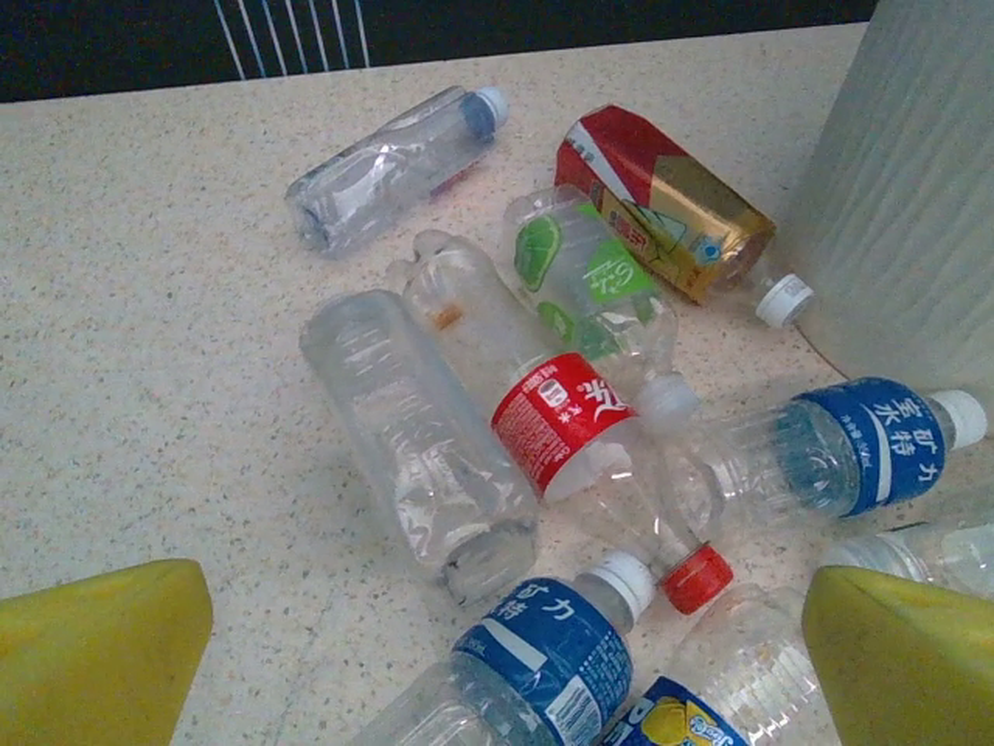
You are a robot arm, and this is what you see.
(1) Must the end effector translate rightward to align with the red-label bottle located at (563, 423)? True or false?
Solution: True
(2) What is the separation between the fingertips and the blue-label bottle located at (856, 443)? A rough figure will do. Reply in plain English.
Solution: The gap between the jaw tips and the blue-label bottle located at (856, 443) is about 24 centimetres.
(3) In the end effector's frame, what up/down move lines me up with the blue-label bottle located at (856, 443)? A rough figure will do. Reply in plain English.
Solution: For the arm to point straight at the blue-label bottle located at (856, 443), its up/down shift in the tool frame is 8 centimetres down.
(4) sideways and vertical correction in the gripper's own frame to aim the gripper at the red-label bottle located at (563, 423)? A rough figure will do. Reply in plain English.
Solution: The sideways and vertical offset from the gripper's axis to the red-label bottle located at (563, 423) is 3 centimetres right and 8 centimetres down.
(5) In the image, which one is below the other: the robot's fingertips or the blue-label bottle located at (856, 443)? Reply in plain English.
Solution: The robot's fingertips appear below the blue-label bottle located at (856, 443) in the image.
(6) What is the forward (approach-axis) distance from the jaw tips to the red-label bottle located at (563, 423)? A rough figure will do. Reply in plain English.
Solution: The red-label bottle located at (563, 423) lies ahead of the gripper tips, along the gripper axis, by 17 centimetres.
